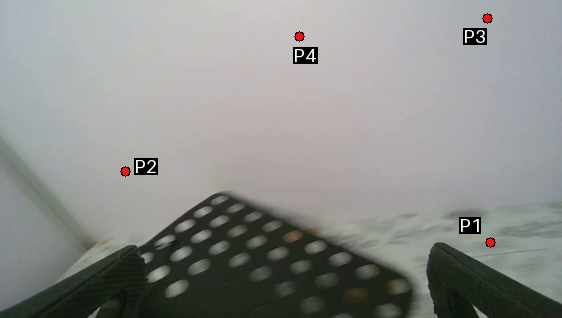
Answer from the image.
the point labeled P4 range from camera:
40cm.
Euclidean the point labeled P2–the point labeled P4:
50cm.
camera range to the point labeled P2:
64cm.
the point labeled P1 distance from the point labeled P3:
31cm.
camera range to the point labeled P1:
41cm.
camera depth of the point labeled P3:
34cm.
